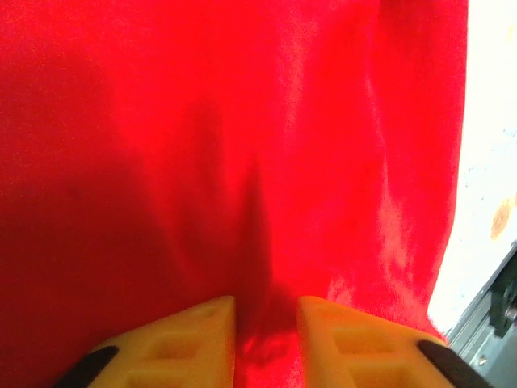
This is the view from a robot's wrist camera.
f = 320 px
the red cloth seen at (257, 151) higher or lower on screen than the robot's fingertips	higher
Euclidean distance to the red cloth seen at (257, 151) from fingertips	1.8 in
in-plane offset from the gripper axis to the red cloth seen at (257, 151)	left 0.1 in / up 1.7 in
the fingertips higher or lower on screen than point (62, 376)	higher
